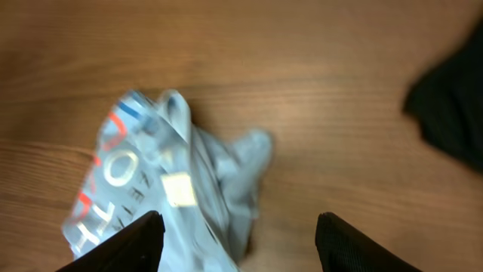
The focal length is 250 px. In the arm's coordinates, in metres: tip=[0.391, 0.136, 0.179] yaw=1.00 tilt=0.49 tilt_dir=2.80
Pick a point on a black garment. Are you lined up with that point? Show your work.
Black garment: at (445, 97)
Spot straight below the gripper: (259, 173)
Gap right in the image: about 0.185 m
Gap up in the image: about 0.081 m
Image right, in the arm's axes = (cos(yaw), sin(yaw)) = (cos(1.00), sin(1.00)) = (0.540, 0.841)
Image up, in the arm's axes = (-sin(yaw), cos(yaw)) = (-0.841, 0.540)
Move = gap right * image right + gap up * image up = 0.185 * (0.540, 0.841) + 0.081 * (-0.841, 0.540) = (0.032, 0.199) m
Target = tip + move = (0.391, 0.136) + (0.032, 0.199) = (0.423, 0.335) m
Distance to move = sqrt(0.032^2 + 0.199^2) = 0.202 m
Lined up (within 0.02 m)? 0.202 >= 0.02, so no
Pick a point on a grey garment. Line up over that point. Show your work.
Grey garment: at (155, 149)
Spot straight below the gripper: (259, 173)
Gap right in the image: about -0.099 m
Gap up in the image: about 0.026 m
Image right, in the arm's axes = (cos(yaw), sin(yaw)) = (cos(1.00), sin(1.00)) = (0.540, 0.841)
Image up, in the arm's axes = (-sin(yaw), cos(yaw)) = (-0.841, 0.540)
Move = gap right * image right + gap up * image up = -0.099 * (0.540, 0.841) + 0.026 * (-0.841, 0.540) = (-0.075, -0.069) m
Target = tip + move = (0.391, 0.136) + (-0.075, -0.069) = (0.316, 0.067) m
Distance to move = sqrt((-0.075)^2 + (-0.069)^2) = 0.102 m
Already lined up (within 0.02 m)? 0.102 >= 0.02, so no
